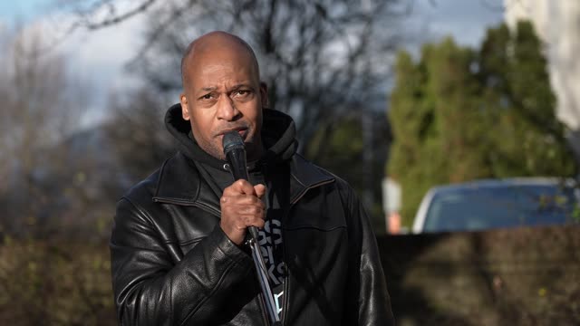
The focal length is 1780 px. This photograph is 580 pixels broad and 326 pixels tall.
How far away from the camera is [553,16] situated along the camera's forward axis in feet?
128

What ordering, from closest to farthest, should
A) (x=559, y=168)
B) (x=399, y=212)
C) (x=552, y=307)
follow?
(x=552, y=307)
(x=559, y=168)
(x=399, y=212)

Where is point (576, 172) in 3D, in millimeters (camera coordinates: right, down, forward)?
(2375, 79, 14742)

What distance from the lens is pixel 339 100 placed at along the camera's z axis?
19.9 metres

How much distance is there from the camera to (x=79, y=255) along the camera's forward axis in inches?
506

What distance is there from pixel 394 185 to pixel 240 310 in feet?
123

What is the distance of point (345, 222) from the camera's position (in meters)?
5.36

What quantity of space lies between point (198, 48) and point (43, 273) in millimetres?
7858

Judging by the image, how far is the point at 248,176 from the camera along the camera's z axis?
16.5ft

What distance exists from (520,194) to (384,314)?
33.6ft

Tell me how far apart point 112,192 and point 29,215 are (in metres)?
25.8

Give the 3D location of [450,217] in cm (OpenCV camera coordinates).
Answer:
(148, 50, 1638)

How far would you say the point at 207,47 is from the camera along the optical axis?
5122mm

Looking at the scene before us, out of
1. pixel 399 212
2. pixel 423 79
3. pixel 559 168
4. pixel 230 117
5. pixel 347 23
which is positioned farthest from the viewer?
pixel 423 79

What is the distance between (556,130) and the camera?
1431 centimetres

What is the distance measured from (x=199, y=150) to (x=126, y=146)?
1066 inches

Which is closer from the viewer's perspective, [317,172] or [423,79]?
[317,172]

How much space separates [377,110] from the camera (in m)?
23.3

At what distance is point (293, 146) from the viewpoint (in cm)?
541

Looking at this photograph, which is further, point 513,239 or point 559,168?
point 559,168

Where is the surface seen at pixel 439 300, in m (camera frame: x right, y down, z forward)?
(1.04, 0.96, 12.45)

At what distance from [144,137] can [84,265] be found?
1544cm

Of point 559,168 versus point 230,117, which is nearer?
point 230,117
